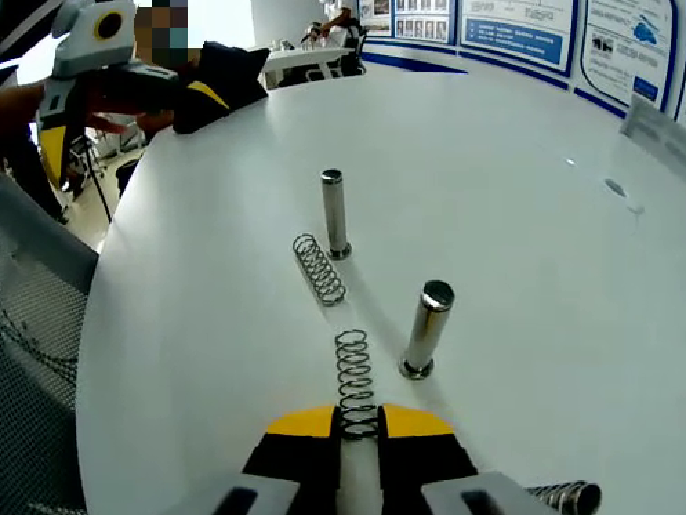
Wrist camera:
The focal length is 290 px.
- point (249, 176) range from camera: 28.6 cm
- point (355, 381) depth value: 12.9 cm
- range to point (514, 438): 9.8 cm
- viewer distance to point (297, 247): 19.6 cm
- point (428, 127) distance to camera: 36.1 cm
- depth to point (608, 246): 18.0 cm
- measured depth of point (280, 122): 41.5 cm
